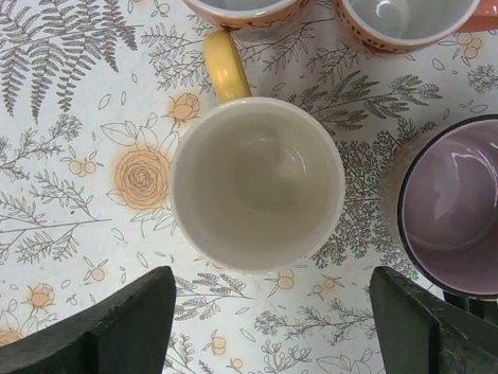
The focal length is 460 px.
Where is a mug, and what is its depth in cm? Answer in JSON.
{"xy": [255, 167], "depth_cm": 30.6}
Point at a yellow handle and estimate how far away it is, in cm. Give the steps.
Pixel: (221, 53)
Endpoints: (213, 33), (235, 97)
Size in the image = √((235 - 213)² + (97 - 33)²) = 68 px
Actual size ≈ 3.2 cm
Depth = focal length · actual size / size in the image = 460 · 3.2 / 68 = 21.6 cm
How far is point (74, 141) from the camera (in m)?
0.313
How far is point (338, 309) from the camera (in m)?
0.320
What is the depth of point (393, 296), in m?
0.124
